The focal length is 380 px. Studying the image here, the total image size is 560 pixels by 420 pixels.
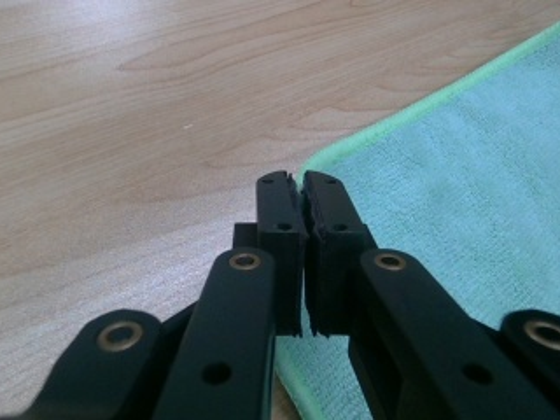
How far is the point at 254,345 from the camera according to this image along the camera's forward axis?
0.185 ft

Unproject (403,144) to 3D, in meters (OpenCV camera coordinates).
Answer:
(0.054, -0.029, 0.166)

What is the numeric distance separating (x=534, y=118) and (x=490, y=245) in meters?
0.085

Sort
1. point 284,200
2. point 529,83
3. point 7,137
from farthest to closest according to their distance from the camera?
point 529,83 > point 7,137 > point 284,200

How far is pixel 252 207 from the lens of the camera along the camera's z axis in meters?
0.137

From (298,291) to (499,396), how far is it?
0.148 feet

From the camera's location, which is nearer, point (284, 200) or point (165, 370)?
point (165, 370)

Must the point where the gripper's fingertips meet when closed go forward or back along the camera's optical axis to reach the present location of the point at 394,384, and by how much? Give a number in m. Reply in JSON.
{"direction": "back", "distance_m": 0.038}

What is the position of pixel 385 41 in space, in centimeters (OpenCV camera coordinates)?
(5.4, -8.6, 19.4)

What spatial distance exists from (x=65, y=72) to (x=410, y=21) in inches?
6.78

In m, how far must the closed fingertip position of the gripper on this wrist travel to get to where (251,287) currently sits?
0.043

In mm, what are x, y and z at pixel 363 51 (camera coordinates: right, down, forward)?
(41, -78, 187)

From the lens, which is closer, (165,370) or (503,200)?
(165,370)

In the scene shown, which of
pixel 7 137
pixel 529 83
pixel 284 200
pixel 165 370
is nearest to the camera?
pixel 165 370

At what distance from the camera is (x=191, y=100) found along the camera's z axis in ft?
0.497

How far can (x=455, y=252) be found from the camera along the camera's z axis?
148 millimetres

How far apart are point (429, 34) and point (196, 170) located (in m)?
0.152

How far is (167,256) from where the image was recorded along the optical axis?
0.123m

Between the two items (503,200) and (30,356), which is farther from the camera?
(503,200)

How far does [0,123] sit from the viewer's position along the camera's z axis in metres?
0.129

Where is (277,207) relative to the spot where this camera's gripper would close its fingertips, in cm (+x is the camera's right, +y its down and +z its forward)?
(-0.3, 0.4, -1.3)

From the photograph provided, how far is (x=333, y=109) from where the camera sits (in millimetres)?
166

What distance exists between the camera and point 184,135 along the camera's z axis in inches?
5.66

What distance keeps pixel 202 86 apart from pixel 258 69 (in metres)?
0.027

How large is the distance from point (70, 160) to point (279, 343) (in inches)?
3.68

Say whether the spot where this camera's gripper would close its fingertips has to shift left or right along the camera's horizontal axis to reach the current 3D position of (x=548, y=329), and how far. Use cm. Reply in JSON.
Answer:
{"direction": "right", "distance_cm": 4.1}

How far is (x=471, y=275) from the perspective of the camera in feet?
0.478
